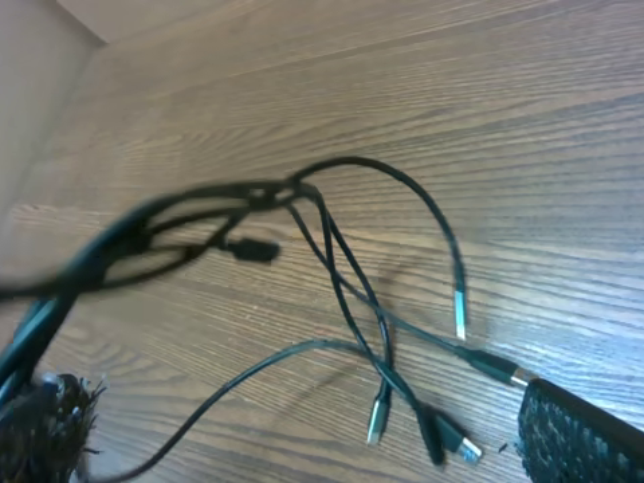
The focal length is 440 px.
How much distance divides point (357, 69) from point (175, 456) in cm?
41.5

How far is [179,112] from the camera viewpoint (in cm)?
62.4

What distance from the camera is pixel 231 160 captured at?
1.673 feet

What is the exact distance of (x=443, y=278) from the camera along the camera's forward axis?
0.318 meters

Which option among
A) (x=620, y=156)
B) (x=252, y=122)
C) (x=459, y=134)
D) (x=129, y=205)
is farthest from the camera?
(x=129, y=205)

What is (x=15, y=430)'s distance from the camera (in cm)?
6.9

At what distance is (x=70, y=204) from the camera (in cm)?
69.6

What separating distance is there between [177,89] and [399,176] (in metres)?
0.438

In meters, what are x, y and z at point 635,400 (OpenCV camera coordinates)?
(0.167, 0.085, 0.236)

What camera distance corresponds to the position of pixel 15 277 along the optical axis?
2.295 ft

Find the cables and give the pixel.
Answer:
(289, 191)

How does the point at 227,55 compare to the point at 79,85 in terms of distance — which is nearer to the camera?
the point at 227,55

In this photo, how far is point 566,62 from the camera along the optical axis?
335mm

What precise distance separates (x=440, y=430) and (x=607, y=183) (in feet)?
0.632

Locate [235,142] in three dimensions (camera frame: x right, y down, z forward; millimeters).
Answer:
(-104, -118, 520)

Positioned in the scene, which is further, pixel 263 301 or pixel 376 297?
pixel 263 301

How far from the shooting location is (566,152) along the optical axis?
1.011ft

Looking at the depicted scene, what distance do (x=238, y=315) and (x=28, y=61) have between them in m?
0.802
